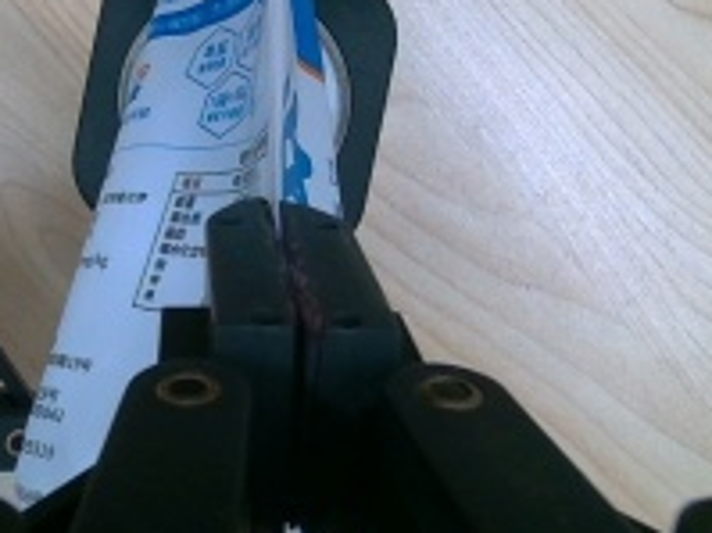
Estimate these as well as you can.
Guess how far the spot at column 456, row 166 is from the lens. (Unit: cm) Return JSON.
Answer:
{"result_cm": 28.5}
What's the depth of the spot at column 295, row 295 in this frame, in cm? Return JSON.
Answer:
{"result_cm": 8.7}
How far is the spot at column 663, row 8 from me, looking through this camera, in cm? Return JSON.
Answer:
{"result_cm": 29.6}
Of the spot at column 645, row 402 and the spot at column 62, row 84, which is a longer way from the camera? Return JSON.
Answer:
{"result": "spot at column 645, row 402"}
